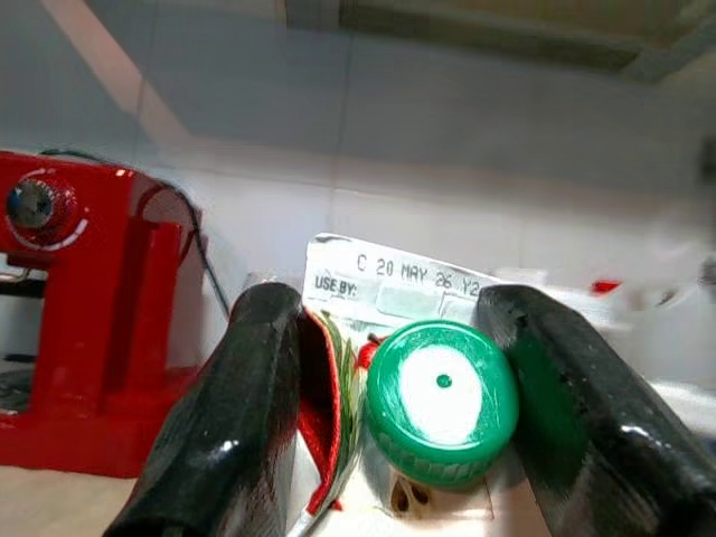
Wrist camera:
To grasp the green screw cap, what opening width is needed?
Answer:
Around 1.0 inches.
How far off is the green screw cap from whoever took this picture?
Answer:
Around 3.0 inches.
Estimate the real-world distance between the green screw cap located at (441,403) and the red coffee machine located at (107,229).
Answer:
Around 16.3 inches.
